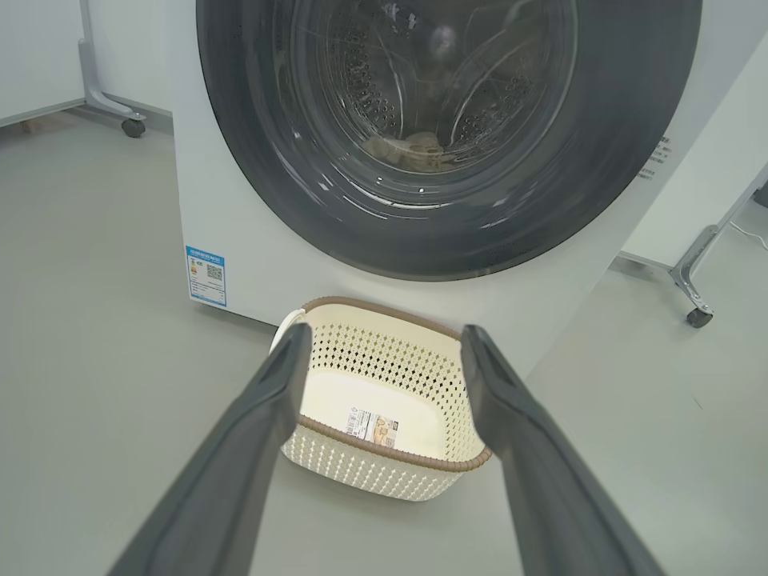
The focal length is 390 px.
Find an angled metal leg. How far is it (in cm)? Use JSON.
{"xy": [681, 273], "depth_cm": 116.8}
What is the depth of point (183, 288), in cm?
72.7
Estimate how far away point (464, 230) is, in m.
0.464
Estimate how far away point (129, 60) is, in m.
1.150
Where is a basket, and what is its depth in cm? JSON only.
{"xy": [378, 401], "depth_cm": 62.5}
